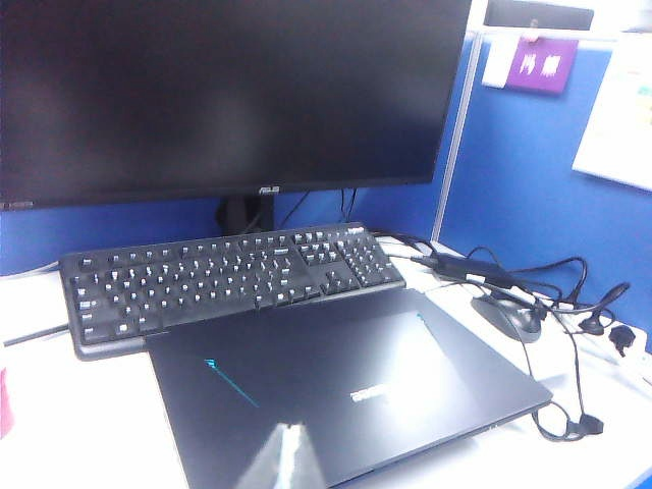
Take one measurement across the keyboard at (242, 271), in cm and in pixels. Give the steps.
Actual size: about 43.9 cm
Endpoints: (67, 309), (377, 242)
Size in pixels = sqrt((377 - 67)^2 + (309 - 242)^2) = 317 px
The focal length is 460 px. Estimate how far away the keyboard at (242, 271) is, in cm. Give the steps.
Depth = focal length * actual size / size in pixels = 460 * 43.9 / 317 = 63.7 cm
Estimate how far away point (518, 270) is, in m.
0.87
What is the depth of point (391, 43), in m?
0.63
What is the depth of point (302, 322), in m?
0.54
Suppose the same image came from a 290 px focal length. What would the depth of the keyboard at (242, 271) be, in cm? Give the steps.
Depth = focal length * actual size / size in pixels = 290 * 43.9 / 317 = 40.2 cm
